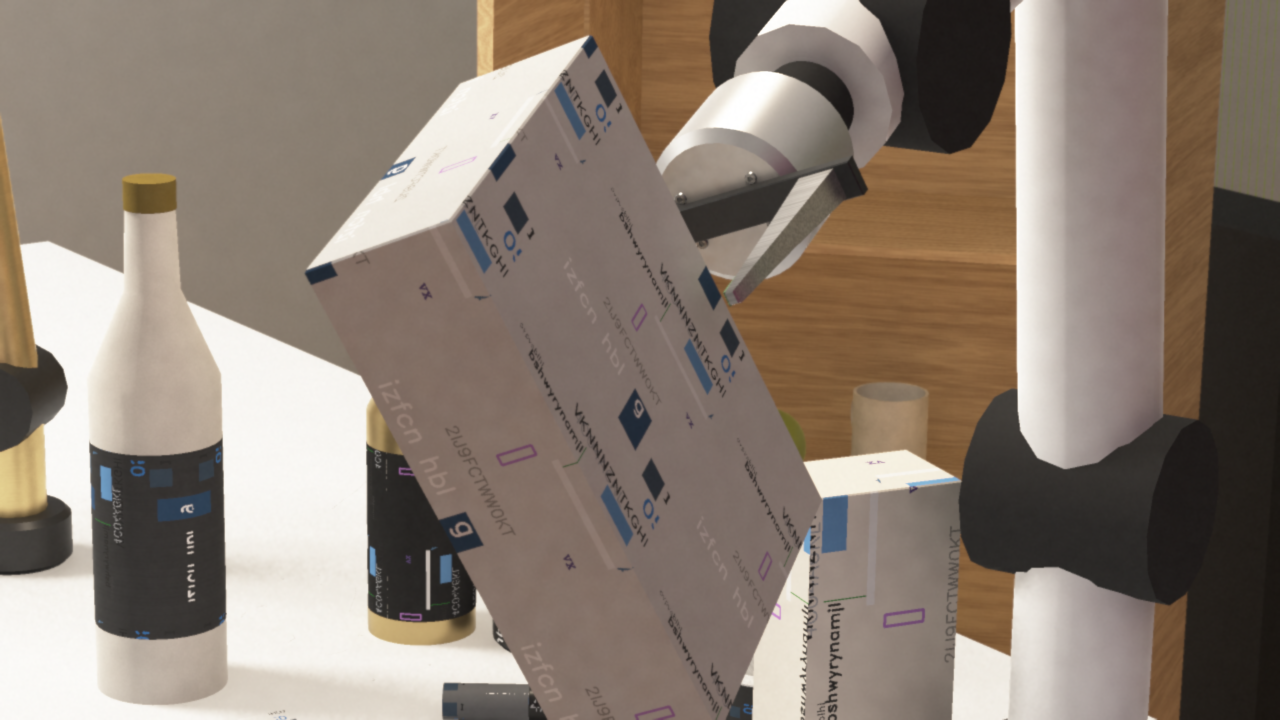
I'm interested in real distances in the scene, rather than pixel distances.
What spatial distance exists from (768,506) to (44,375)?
917mm

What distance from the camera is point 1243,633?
373.4cm

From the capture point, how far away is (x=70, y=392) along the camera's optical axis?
7.866ft

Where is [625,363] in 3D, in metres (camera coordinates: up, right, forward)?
(-0.001, -0.005, 1.095)

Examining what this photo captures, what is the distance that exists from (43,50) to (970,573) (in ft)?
7.323

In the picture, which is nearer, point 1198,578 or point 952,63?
point 952,63

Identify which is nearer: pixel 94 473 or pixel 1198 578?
pixel 94 473

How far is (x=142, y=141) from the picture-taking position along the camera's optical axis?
500.6 centimetres

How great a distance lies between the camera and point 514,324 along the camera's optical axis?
102.9cm

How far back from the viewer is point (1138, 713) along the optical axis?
5.216 feet

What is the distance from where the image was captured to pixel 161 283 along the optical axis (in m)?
1.723

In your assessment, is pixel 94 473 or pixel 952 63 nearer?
pixel 952 63

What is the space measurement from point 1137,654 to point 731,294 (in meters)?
0.516

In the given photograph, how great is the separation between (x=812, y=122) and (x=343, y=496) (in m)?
0.960

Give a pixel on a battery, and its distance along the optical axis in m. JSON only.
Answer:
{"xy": [490, 702], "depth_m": 1.737}

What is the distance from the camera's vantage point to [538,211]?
1.068m

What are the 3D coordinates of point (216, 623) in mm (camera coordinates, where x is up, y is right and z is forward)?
(-153, -245, 1774)

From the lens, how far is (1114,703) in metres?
1.577
